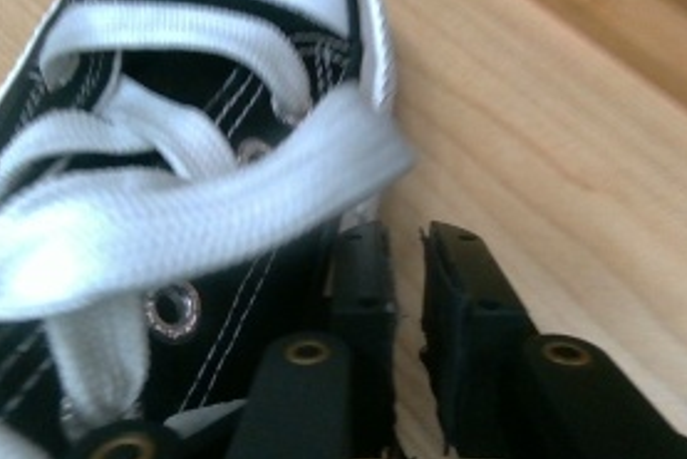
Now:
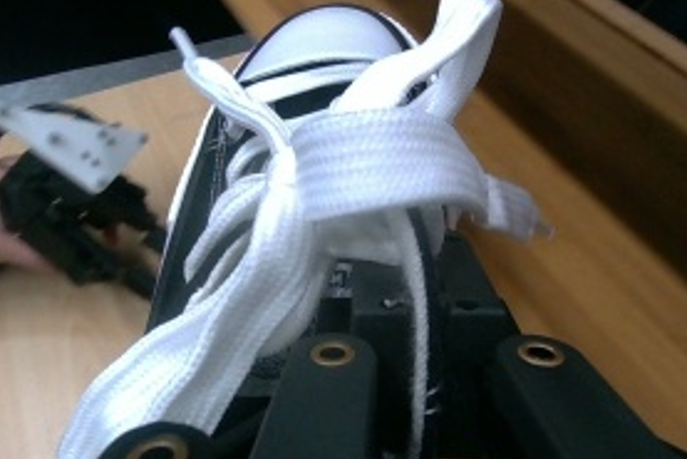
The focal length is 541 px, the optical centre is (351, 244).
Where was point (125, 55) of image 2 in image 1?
out of view
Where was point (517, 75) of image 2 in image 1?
out of view
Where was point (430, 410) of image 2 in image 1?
moved
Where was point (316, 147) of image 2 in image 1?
moved
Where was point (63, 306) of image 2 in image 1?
out of view
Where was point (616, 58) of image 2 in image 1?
out of view
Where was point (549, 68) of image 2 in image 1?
out of view
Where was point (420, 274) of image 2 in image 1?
moved
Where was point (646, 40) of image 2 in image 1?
out of view
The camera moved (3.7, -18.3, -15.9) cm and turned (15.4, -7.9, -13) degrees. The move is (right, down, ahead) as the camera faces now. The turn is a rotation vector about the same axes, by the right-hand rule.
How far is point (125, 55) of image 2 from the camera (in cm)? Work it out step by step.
In image 1: out of view, so can't triangulate
Depth by eye ≈ 129.2 cm
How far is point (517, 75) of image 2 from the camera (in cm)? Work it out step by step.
In image 1: out of view, so can't triangulate
Depth by eye ≈ 30.7 cm
